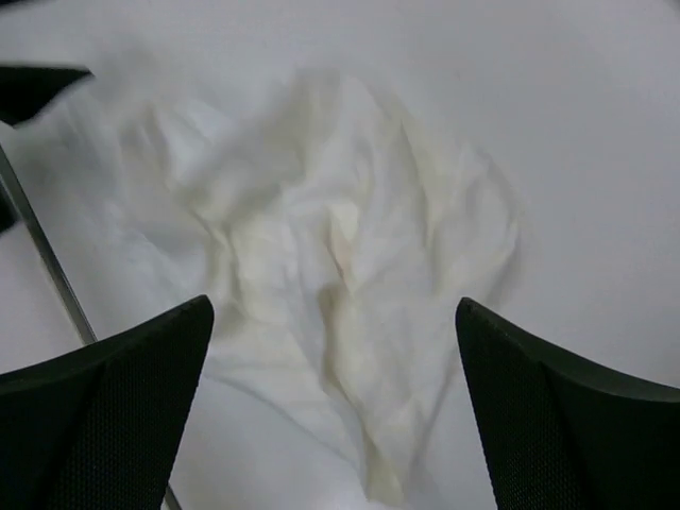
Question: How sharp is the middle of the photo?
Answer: It is soft and blurry, with little fine detail visible.

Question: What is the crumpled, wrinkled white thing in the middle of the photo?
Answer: a piece of cloth

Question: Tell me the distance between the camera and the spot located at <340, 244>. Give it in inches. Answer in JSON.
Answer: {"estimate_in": 16.6}

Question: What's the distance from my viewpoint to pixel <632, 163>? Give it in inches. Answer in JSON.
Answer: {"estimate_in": 15.5}

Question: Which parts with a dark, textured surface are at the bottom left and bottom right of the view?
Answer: the gripper's two fingers

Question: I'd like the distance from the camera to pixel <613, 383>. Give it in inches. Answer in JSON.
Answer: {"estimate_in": 2.9}

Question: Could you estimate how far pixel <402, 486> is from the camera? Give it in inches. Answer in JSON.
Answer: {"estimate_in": 15.5}

